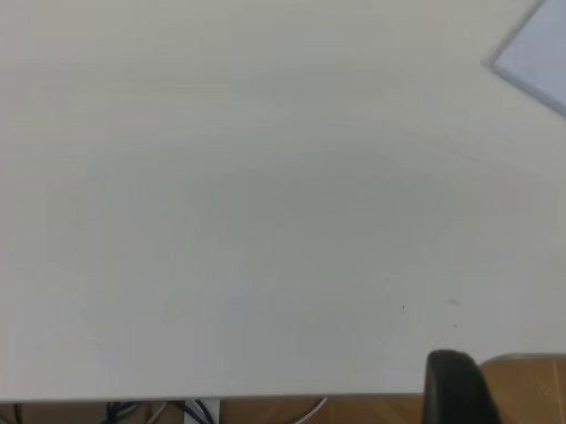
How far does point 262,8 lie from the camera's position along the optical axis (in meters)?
0.550

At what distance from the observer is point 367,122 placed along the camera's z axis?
1.671ft

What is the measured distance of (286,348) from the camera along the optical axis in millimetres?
452

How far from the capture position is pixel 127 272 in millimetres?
477

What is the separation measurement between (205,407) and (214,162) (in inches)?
30.87

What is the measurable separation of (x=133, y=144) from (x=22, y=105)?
9.1 centimetres

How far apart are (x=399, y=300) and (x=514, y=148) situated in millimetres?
143

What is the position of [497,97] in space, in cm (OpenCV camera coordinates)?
(16.0, -8.5, 51.0)

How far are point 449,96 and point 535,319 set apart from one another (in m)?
0.176

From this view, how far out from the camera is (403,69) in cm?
52.4

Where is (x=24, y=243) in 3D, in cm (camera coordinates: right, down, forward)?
(-18.1, 2.3, 48.8)

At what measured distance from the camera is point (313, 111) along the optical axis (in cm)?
51.5

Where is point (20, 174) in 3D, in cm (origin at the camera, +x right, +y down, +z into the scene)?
(-18.9, -2.7, 50.8)

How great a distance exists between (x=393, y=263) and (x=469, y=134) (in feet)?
0.378

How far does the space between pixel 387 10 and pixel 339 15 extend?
38 millimetres

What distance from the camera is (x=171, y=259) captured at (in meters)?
0.479

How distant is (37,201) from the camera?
500 millimetres

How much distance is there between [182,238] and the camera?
484 millimetres
